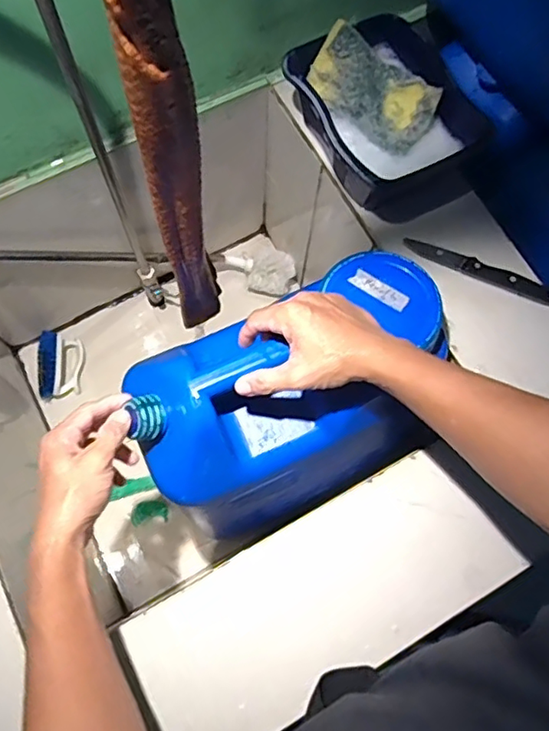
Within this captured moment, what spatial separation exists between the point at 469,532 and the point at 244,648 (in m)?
0.23

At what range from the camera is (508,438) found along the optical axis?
391mm

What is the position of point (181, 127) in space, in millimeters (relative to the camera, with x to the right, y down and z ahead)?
(-56, -144, 338)

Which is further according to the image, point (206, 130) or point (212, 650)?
point (206, 130)

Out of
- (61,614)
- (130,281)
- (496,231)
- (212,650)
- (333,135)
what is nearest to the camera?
(61,614)

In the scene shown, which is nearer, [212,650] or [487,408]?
[487,408]

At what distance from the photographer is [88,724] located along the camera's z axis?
361 mm

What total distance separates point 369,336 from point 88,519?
26.8 centimetres

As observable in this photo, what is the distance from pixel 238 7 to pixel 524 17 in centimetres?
28.7

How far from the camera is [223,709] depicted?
1.647ft

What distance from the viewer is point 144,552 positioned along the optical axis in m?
0.88

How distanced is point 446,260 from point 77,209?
19.26 inches

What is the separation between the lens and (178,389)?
519mm

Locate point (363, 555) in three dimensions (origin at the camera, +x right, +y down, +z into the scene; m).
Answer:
(0.084, 0.179, 0.548)

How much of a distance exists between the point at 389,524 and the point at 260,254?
547 millimetres

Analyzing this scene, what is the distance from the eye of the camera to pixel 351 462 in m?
0.70

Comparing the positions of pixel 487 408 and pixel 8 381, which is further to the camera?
pixel 8 381

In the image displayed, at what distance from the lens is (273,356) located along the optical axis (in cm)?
51.9

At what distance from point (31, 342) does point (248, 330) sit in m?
0.59

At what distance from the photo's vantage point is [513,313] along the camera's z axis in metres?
0.62

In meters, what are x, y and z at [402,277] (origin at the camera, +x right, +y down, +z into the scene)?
(0.124, -0.085, 0.551)

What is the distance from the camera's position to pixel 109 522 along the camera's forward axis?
890 millimetres

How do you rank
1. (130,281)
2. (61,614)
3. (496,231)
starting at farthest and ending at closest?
(130,281), (496,231), (61,614)
